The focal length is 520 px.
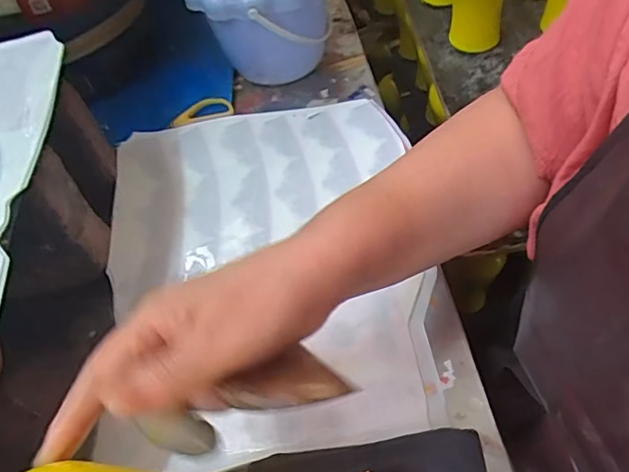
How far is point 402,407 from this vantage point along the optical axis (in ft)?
1.153

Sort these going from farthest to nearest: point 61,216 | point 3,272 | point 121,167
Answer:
1. point 121,167
2. point 61,216
3. point 3,272

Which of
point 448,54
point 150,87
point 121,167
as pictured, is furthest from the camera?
point 448,54

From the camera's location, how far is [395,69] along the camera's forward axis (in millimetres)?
1217

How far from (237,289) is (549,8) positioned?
2.151ft

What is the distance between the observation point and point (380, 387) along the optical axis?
0.362 meters

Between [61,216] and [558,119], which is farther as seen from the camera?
[61,216]

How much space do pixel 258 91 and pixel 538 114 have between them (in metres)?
0.366

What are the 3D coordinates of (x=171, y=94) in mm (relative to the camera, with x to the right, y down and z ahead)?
(-166, -166, 657)

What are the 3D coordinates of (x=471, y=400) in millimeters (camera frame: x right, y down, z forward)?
(109, 114, 346)

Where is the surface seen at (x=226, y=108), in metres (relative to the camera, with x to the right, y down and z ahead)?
(-0.090, -0.133, 0.575)

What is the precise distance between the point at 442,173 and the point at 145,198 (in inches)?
12.07

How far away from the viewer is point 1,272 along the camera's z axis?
318 millimetres

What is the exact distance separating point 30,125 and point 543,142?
345 mm

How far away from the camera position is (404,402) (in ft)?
1.160

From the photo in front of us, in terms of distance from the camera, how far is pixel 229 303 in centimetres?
24.8

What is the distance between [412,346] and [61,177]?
0.956 ft

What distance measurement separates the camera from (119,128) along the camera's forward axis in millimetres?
600

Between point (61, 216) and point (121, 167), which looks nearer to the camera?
point (61, 216)

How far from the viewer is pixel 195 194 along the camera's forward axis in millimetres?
518

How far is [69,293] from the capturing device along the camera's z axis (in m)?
0.452

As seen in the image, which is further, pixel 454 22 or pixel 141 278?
pixel 454 22
